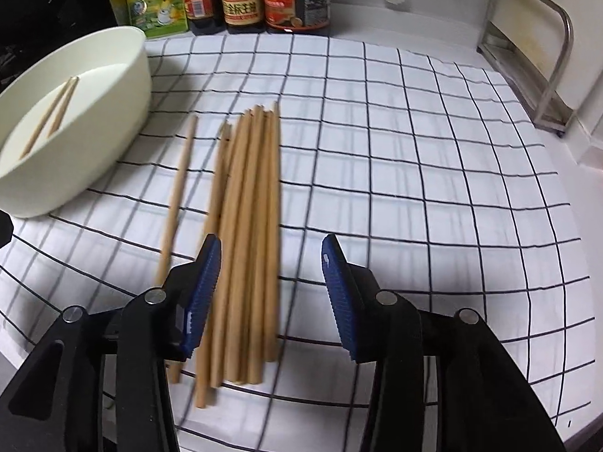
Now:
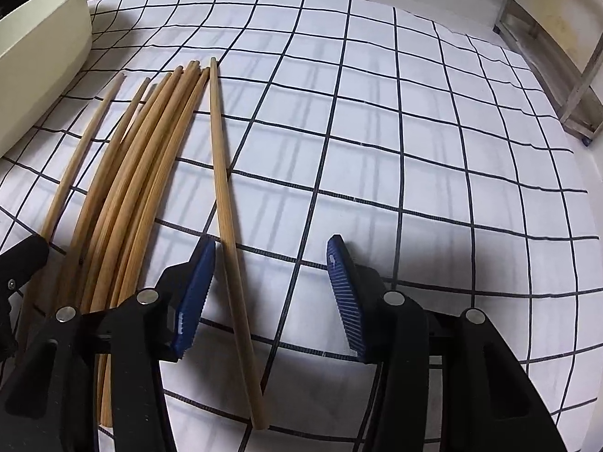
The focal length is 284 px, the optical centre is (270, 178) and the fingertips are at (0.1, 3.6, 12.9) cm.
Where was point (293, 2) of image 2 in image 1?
[321, 51]
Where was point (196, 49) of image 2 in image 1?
[253, 95]
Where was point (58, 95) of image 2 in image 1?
[137, 132]
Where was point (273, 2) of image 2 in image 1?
[305, 52]
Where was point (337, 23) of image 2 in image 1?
[358, 67]
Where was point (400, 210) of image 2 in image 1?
[424, 200]
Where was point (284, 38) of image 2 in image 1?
[321, 83]
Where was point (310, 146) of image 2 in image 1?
[360, 165]
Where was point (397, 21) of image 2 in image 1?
[401, 61]
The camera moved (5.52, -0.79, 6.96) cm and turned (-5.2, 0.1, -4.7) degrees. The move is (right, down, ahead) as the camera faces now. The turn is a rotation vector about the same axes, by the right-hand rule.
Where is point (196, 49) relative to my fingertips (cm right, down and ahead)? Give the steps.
In image 1: (253, 95)
Lens distortion: too large to triangulate
Estimated depth ≈ 22.7 cm
Right of the camera ≈ -6.6 cm
Down from the camera ≈ -11.4 cm
From the fingertips = (right, down, depth) - fingertips = (-6.6, -11.4, 22.7) - (0.1, 3.6, 12.9) = (-6.7, -15.0, 9.8) cm
Would closing now pinch that exact spot? no
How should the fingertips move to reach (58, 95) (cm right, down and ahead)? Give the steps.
In image 1: (137, 132)
Lens distortion: too large to triangulate
Estimated depth ≈ 19.3 cm
Right of the camera ≈ -18.9 cm
Down from the camera ≈ -7.4 cm
From the fingertips = (right, down, depth) - fingertips = (-18.9, -7.4, 19.3) - (0.1, 3.6, 12.9) = (-19.0, -11.0, 6.4) cm
Would closing now pinch that exact spot? no
